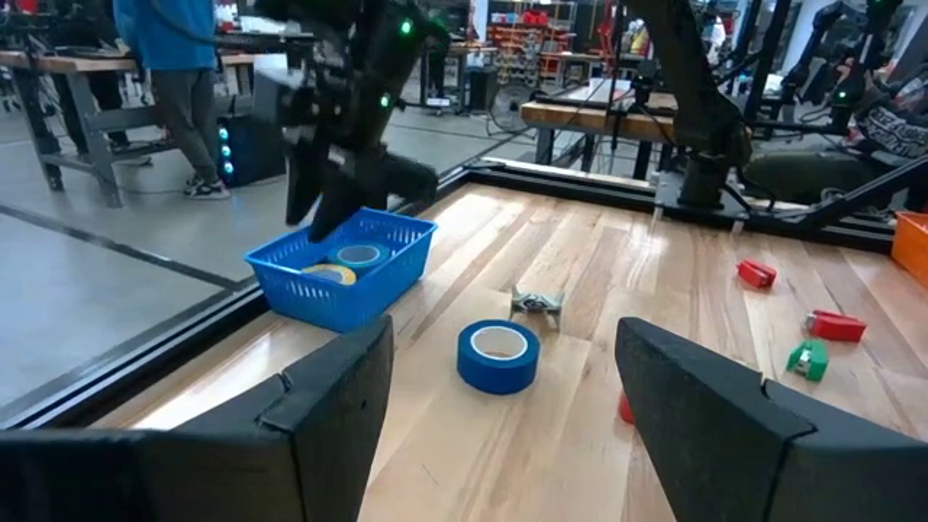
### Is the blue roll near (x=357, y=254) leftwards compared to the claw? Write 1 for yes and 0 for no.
1

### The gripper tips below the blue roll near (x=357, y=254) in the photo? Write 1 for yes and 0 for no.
1

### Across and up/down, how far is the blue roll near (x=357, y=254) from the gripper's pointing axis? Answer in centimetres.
12.7 centimetres to the left / 10.1 centimetres down

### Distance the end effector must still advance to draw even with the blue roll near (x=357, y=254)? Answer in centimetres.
Approximately 37.6 centimetres

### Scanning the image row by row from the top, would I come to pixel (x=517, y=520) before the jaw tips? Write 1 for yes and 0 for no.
0

